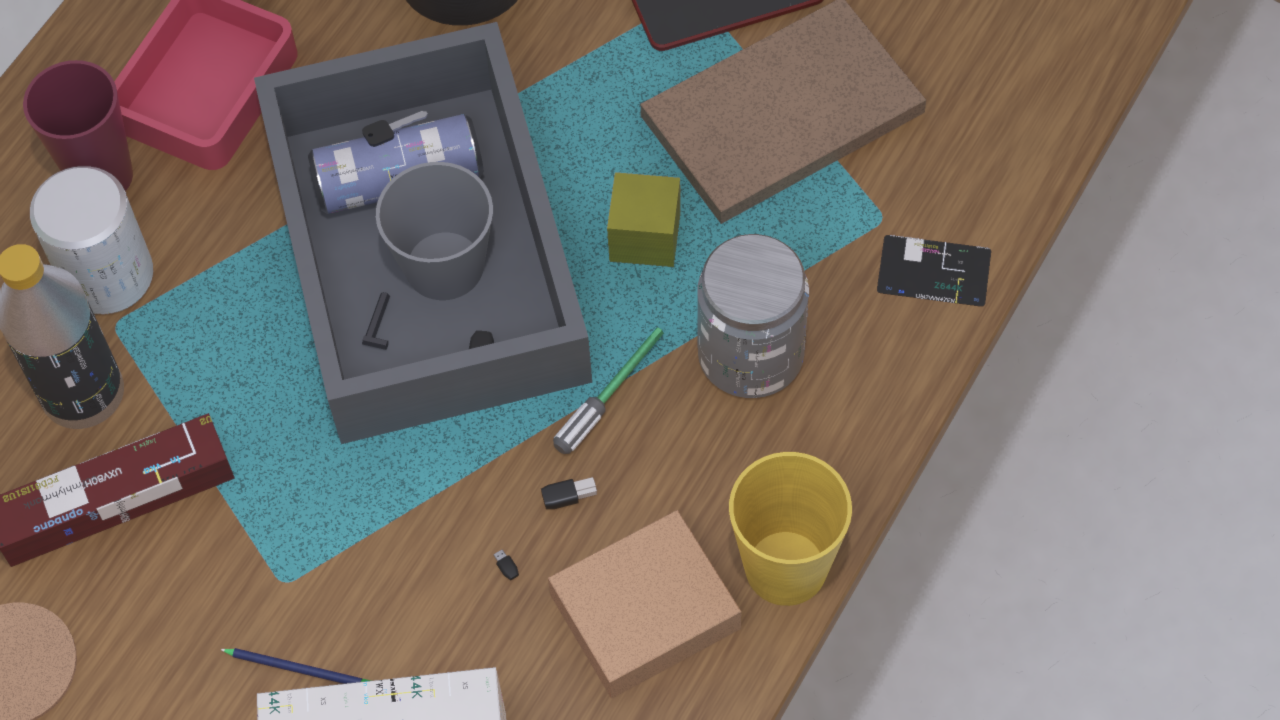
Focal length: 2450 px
> Depth to the box near 644,603, please. Report lengths in m.
roughly 1.78 m
> I need the actual distance from the cup near 789,524 to the box near 644,603, not the on-screen one. Report lengths in m.
roughly 0.13 m
> Distance of the plug near 506,565 from the lens (m)?
roughly 1.83 m
> Report the depth value at the cup near 789,524. Report lengths in m.
roughly 1.83 m
> Tell me if the point at 620,194 is beyond 2.8 m from the camera.
no
